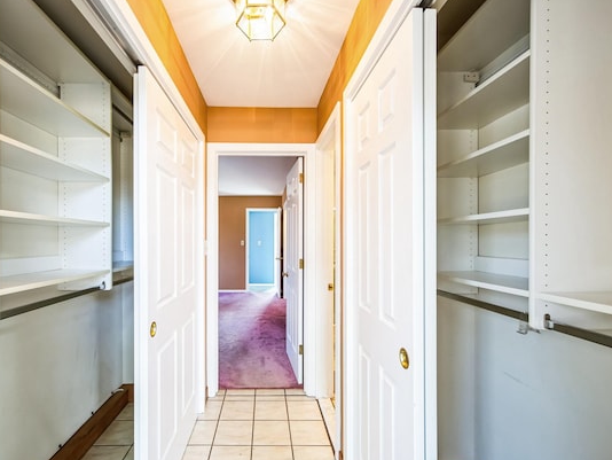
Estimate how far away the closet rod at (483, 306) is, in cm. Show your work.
Edge pixels: (437, 290), (528, 318)
True size ≈ 32.7 cm
Size in pixels = √((528 − 437)² + (318 − 290)²) = 95 px
Focal length ≈ 320 px
Distance = focal length × true size / size in pixels = 320 × 32.7 / 95 = 110.1 cm
